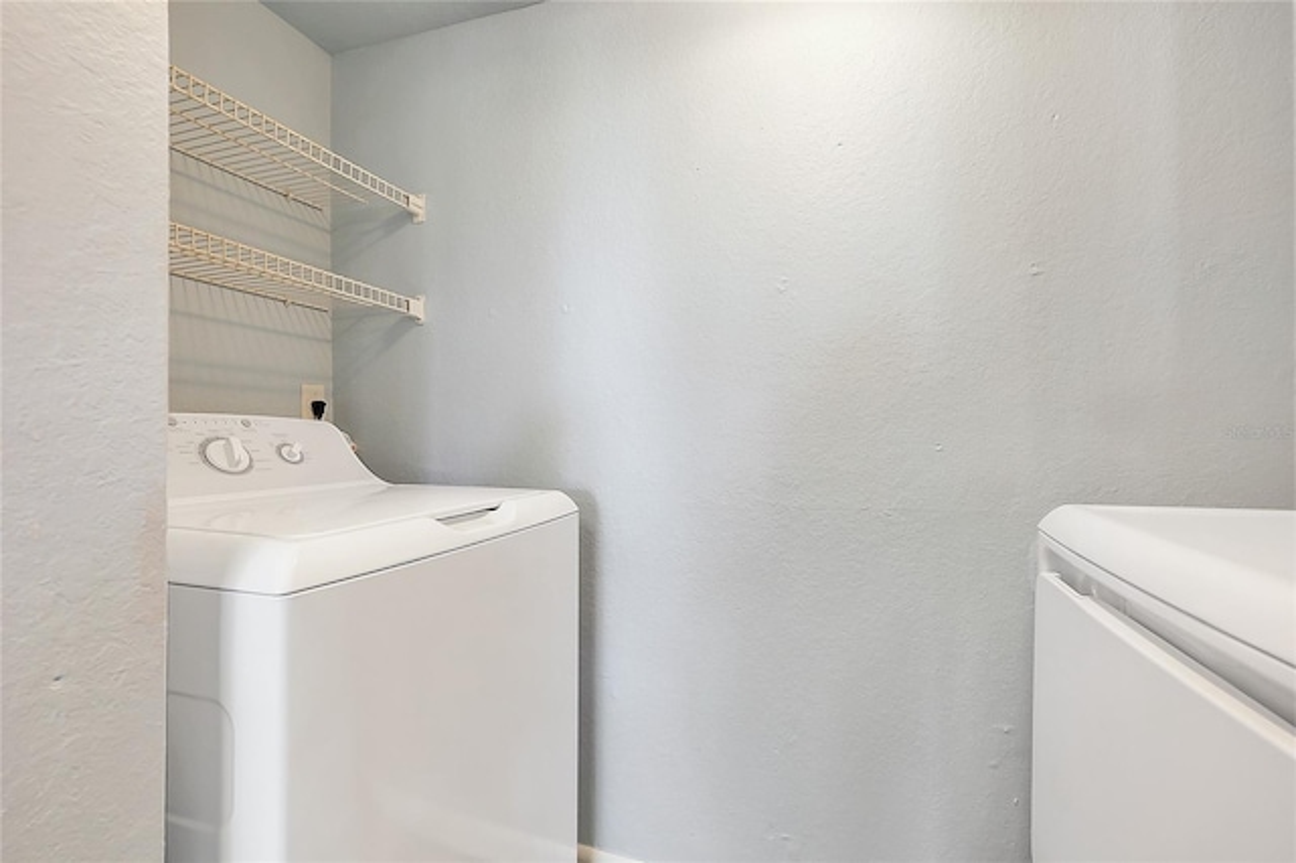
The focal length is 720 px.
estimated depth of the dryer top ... 0.8 meters
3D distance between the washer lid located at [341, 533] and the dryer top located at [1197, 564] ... 1.1 meters
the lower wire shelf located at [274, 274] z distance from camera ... 1.5 meters
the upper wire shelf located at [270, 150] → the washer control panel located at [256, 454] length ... 0.8 meters
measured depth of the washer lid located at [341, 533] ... 1.0 meters
